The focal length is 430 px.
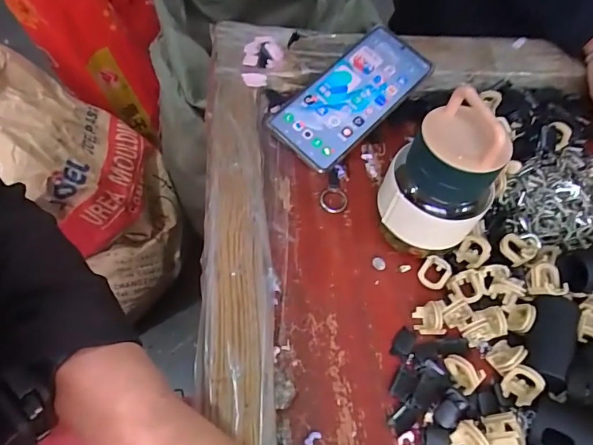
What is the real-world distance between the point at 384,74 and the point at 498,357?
267 millimetres

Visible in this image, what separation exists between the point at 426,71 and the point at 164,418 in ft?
1.230

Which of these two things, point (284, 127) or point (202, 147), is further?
point (202, 147)

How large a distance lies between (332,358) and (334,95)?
9.40 inches

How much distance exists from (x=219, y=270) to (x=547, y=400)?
0.239 m

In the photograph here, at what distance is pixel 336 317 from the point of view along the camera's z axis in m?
0.321

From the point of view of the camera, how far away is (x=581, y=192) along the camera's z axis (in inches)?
14.63

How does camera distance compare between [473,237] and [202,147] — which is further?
[202,147]

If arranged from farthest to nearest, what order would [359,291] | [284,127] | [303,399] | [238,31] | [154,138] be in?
[154,138], [238,31], [284,127], [359,291], [303,399]

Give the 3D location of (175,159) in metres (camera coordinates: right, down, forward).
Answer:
(-0.231, -0.120, 0.819)

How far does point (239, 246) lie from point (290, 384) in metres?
0.107

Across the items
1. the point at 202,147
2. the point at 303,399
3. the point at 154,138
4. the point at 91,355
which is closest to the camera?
the point at 91,355

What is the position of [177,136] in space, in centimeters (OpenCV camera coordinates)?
(-21.7, -15.8, 78.2)

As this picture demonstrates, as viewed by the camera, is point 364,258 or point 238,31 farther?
point 238,31

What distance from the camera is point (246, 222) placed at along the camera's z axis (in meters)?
0.339

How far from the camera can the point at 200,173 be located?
76.7 centimetres

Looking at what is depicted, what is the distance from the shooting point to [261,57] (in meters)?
0.437

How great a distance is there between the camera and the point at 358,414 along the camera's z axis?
0.286 m

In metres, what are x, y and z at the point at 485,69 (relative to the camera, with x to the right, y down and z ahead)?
(0.194, -0.157, 0.439)

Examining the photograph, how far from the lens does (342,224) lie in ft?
1.194

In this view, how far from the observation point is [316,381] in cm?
29.5

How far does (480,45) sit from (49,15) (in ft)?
2.122

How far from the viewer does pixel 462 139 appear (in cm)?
28.1
